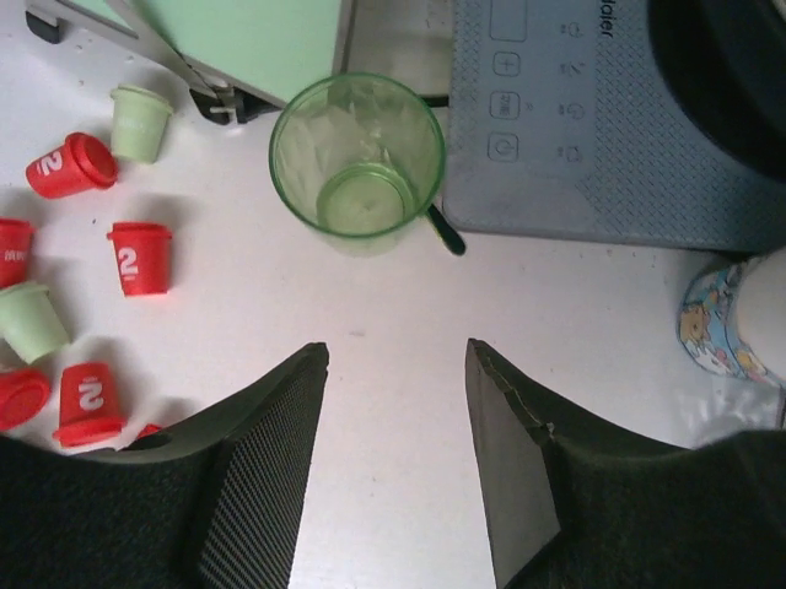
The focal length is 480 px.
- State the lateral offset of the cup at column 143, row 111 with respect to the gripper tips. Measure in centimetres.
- 15.1 centimeters to the left
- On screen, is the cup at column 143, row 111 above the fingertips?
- yes
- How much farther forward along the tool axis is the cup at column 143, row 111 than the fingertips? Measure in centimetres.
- 19.6 centimeters
